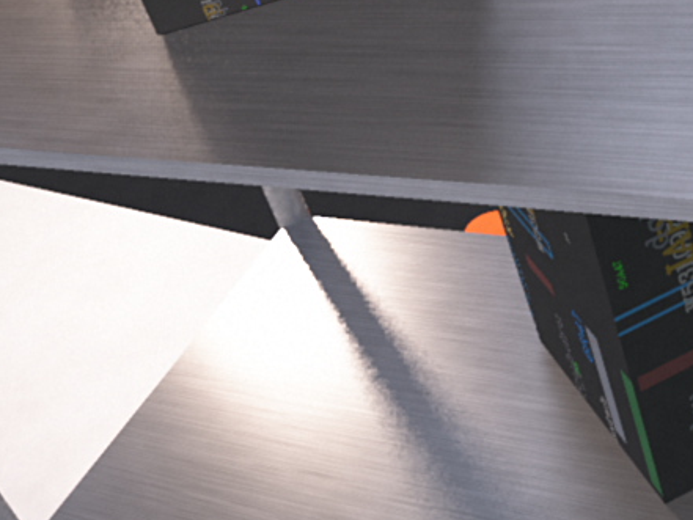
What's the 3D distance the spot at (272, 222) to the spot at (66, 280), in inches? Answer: About 57.1 inches
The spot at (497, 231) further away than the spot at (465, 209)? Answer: No
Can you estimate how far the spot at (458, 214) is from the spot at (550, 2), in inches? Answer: About 80.4 inches
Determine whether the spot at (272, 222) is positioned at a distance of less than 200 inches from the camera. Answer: Yes
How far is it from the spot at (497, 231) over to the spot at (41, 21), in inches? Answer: About 14.3 inches
